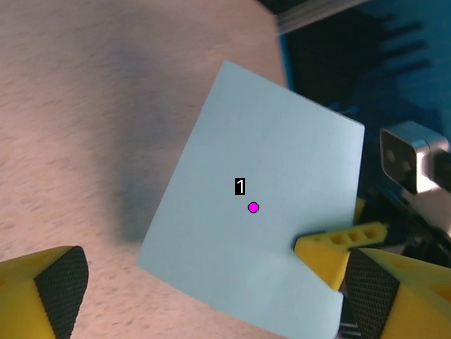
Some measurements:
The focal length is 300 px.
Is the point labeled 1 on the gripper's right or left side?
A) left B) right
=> B
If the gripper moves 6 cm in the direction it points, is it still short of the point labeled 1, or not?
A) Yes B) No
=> A
